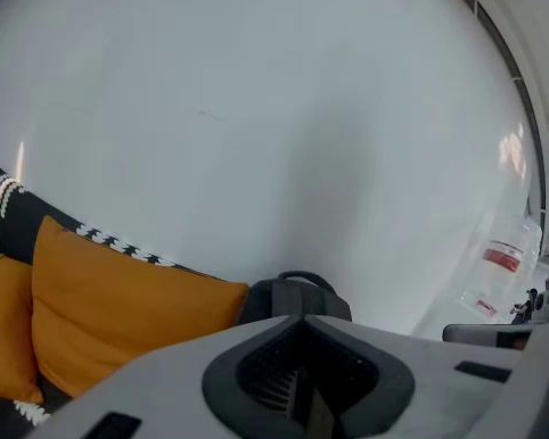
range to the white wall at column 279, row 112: 14.1in.
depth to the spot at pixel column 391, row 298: 20.5in.
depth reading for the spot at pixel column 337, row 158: 15.4in.
